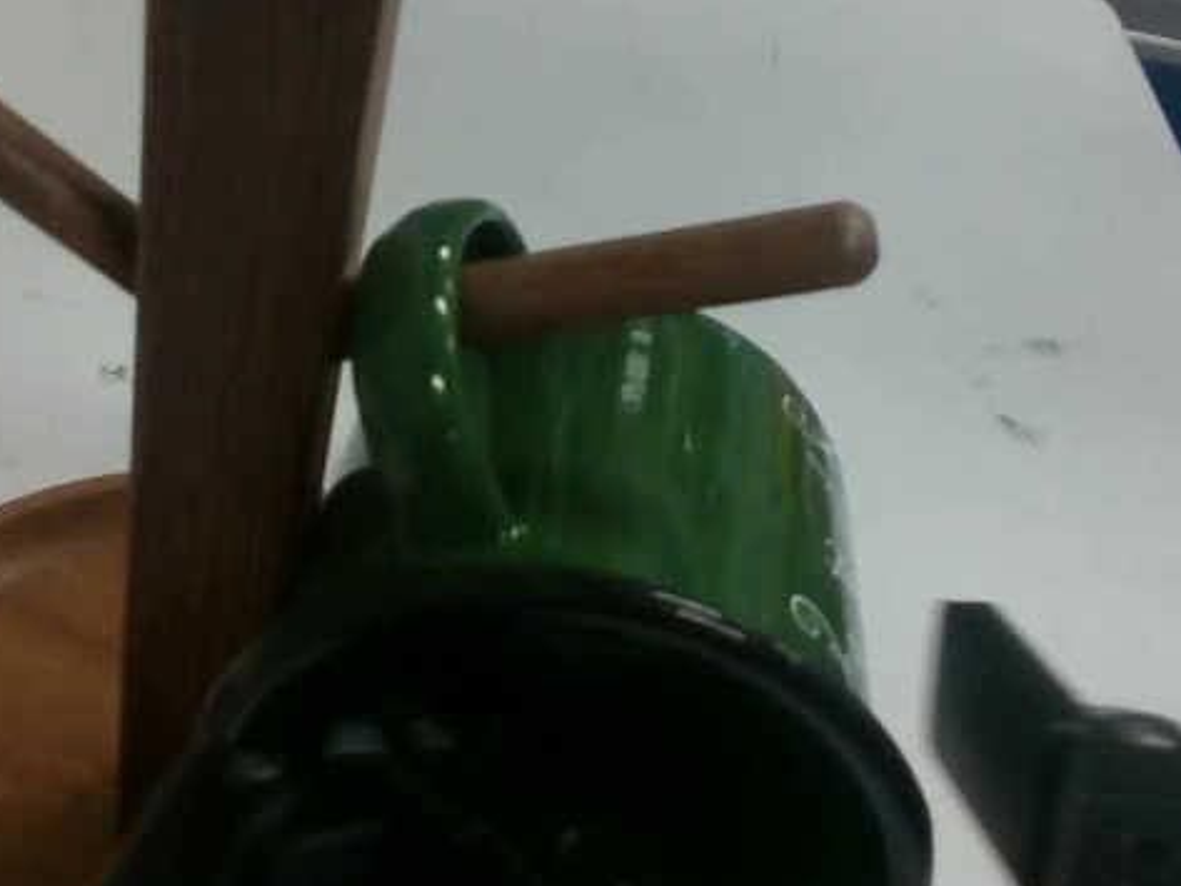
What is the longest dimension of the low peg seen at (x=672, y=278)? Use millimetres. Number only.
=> 48
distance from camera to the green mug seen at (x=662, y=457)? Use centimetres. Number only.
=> 19.0
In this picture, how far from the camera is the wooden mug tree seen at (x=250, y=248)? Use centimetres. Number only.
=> 16.8
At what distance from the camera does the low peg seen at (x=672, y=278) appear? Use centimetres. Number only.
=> 17.2
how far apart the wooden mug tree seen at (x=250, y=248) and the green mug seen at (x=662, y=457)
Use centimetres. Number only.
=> 5.9
